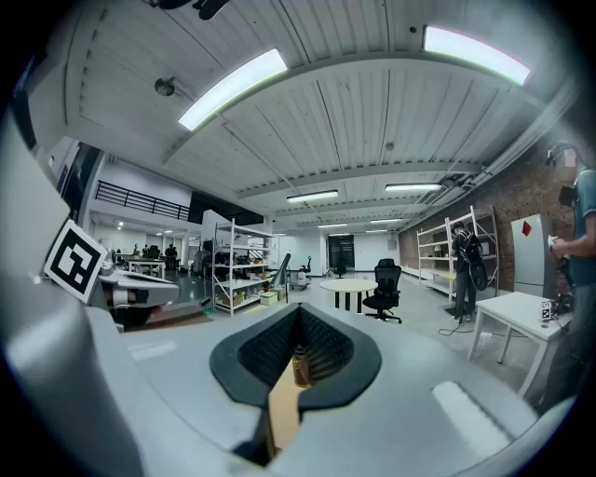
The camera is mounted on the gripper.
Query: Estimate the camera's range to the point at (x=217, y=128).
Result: From the viewpoint of this photo, the point at (x=217, y=128) is 1.36 m away.
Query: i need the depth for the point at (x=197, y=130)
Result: Along the camera's viewing axis, the point at (x=197, y=130) is 1.18 m out.
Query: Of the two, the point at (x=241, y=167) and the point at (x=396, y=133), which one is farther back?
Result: Of the pair the point at (x=241, y=167) and the point at (x=396, y=133), the one farther out is the point at (x=241, y=167).
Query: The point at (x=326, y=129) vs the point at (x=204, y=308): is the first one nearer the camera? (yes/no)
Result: Yes
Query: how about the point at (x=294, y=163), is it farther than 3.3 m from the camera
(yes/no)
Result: No
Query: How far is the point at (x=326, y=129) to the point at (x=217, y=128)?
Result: The estimated distance from the point at (x=217, y=128) to the point at (x=326, y=129) is 1.40 m.
